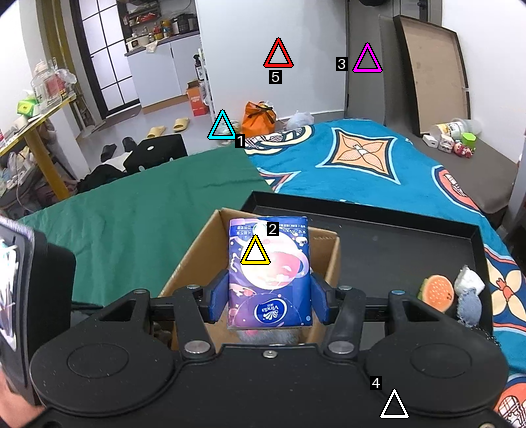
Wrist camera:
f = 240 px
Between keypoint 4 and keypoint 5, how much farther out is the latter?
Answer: Around 113.5 centimetres deeper.
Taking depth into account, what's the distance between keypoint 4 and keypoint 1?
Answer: Somewhere around 137.5 centimetres.
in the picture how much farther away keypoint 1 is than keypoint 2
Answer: by 114.3 centimetres
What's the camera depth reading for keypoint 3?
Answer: The camera is 107.7 centimetres from keypoint 3.
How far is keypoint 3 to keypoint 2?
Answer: Just about 141.7 centimetres.
